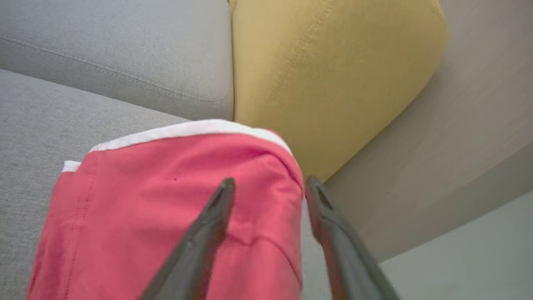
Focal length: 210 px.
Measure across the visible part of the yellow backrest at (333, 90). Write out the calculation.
True size ~ 40.6 cm
Endpoints: (234, 90), (421, 90)
Apparent size = 421 - 234 = 187 px
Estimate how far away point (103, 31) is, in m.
0.378
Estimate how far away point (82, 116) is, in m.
0.227
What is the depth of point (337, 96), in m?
0.379
